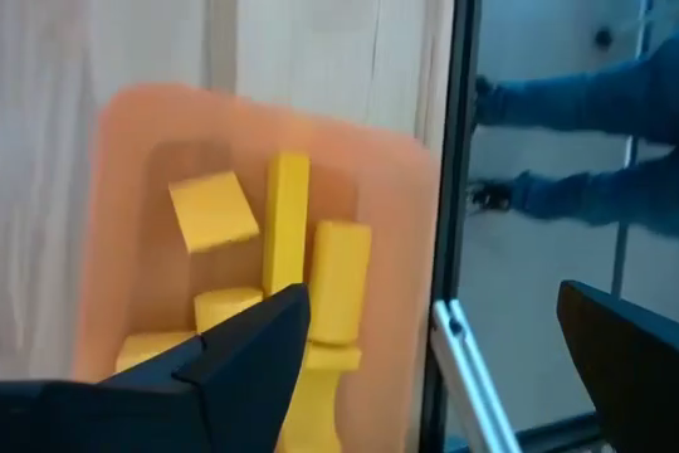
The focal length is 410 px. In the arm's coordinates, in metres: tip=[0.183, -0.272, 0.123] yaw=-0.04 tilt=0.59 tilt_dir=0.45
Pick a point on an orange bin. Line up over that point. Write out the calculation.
Orange bin: at (181, 132)
Going straight down, the gripper lands at: (305, 252)
Gap right in the picture ≈ -0.052 m
Gap up in the picture ≈ 0.059 m
Picture right, in the arm's axes = (cos(yaw), sin(yaw)) = (cos(-0.04), sin(-0.04)) = (0.999, -0.040)
Picture up, in the arm's axes = (-sin(yaw), cos(yaw)) = (0.040, 0.999)
Move = gap right × picture right + gap up × picture up = -0.052 × (0.999, -0.040) + 0.059 × (0.040, 0.999) = (-0.050, 0.061) m
Goal = tip + move = (0.183, -0.272) + (-0.050, 0.061) = (0.133, -0.211) m
Distance to move = √((-0.050)² + 0.061²) = 0.079 m
Lined up before moving (within 0.02 m)? 0.079 ≥ 0.02, so no
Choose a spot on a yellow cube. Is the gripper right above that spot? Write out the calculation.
Yellow cube: at (211, 206)
Going straight down, the gripper lands at: (305, 252)
Gap right in the picture ≈ -0.043 m
Gap up in the picture ≈ 0.023 m
Picture right, in the arm's axes = (cos(yaw), sin(yaw)) = (cos(-0.04), sin(-0.04)) = (0.999, -0.040)
Picture up, in the arm's axes = (-sin(yaw), cos(yaw)) = (0.040, 0.999)
Move = gap right × picture right + gap up × picture up = -0.043 × (0.999, -0.040) + 0.023 × (0.040, 0.999) = (-0.042, 0.025) m
Goal = tip + move = (0.183, -0.272) + (-0.042, 0.025) = (0.141, -0.247) m
Distance to move = √((-0.042)² + 0.025²) = 0.049 m
Lined up (within 0.02 m)? 0.049 ≥ 0.02, so no
